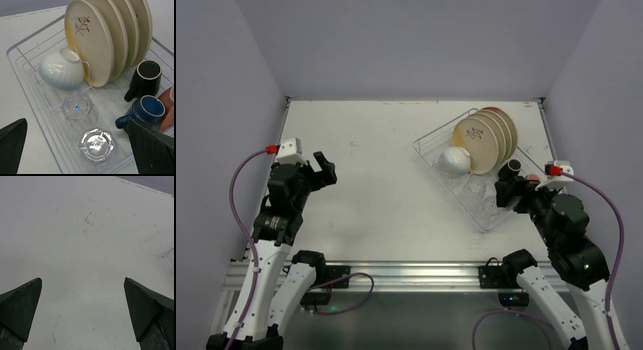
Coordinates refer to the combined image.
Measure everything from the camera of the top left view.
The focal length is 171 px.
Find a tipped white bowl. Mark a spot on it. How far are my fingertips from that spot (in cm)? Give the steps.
Where the fingertips would meet: pixel (75, 116), depth ≈ 14.9 cm
Tipped white bowl: pixel (61, 68), depth ≈ 39.3 cm
Forward = object depth - fingertip depth = 39.3 - 14.9 = 24.4 cm
Right of the fingertips ≈ -3.4 cm
Down from the fingertips ≈ -8.0 cm
Straight-line distance = sqrt(forward^2 + right^2 + down^2) = sqrt(24.4^2 + (-3.4)^2 + (-8.0)^2) = 25.9 cm
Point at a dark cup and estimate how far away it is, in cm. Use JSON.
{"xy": [145, 77], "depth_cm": 35.1}
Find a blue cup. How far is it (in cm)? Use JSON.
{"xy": [147, 112], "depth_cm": 31.9}
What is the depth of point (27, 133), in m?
0.468
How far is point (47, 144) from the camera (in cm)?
44.1
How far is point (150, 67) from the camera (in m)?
0.358
